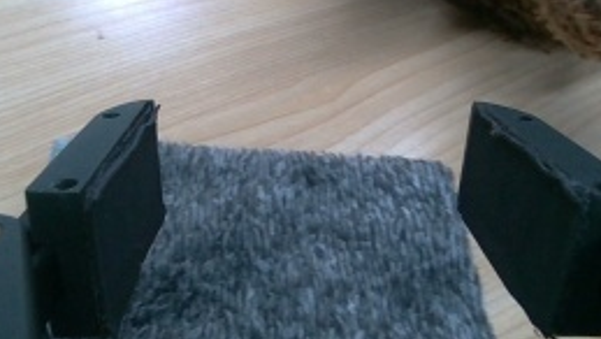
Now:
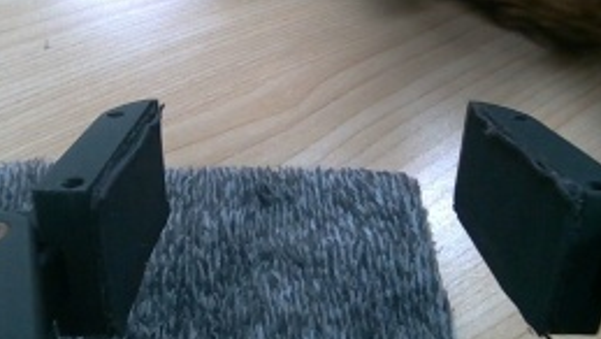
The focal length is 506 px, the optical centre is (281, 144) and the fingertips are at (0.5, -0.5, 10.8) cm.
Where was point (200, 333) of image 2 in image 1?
[256, 292]
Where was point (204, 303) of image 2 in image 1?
[260, 266]
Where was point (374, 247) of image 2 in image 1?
[412, 225]
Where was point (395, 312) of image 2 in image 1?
[431, 283]
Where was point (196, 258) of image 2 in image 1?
[252, 226]
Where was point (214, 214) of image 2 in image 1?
[267, 189]
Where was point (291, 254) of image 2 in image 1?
[335, 228]
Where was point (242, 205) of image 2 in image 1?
[291, 183]
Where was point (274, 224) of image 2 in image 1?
[319, 202]
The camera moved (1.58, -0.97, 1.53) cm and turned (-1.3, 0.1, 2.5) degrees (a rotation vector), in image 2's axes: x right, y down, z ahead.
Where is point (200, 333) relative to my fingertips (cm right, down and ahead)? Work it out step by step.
Same point in image 1: (256, 292)
Lens distortion: small
With the camera's turn undone = (256, 292) rotated by (1.3, -0.1, -2.5) degrees = (261, 281)
Shift in x = 261 - 200 = 61 px
Pixels from centre = 261 - 281 = -20 px
Depth = (focal length * move right - pixels from centre * move ahead) / shift = (506 * 1.58 - (-20) * 1.53) / 61 = (799.48 - (-30.6)) / 61 = 830.08 / 61 = 13.6 cm
Right of the camera = (x - centre x) * depth / focal length = (200 - 281) * 13.6 / 506 = -2.2 cm
Down from the camera = (y - centre y) * depth / focal length = (333 - 144) * 13.6 / 506 = 5.1 cm
Offset = (right, down, depth) - fingertips = (-2.2, 5.1, 13.6) - (0.5, -0.5, 10.8) = (-2.7, 5.6, 2.8) cm
Between the fingers? no
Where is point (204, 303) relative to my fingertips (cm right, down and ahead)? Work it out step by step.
Same point in image 1: (260, 266)
Lens distortion: small
With the camera's turn undone = (260, 266) rotated by (1.3, -0.1, -2.5) degrees = (264, 255)
Shift in x = 264 - 204 = 60 px
Pixels from centre = 264 - 281 = -17 px
Depth = (focal length * move right - pixels from centre * move ahead) / shift = (506 * 1.58 - (-17) * 1.53) / 60 = (799.48 - (-26.01)) / 60 = 825.49 / 60 = 13.8 cm
Right of the camera = (x - centre x) * depth / focal length = (204 - 281) * 13.8 / 506 = -2.1 cm
Down from the camera = (y - centre y) * depth / focal length = (303 - 144) * 13.8 / 506 = 4.3 cm
Offset = (right, down, depth) - fingertips = (-2.1, 4.3, 13.8) - (0.5, -0.5, 10.8) = (-2.6, 4.8, 3.0) cm
Between the fingers? no
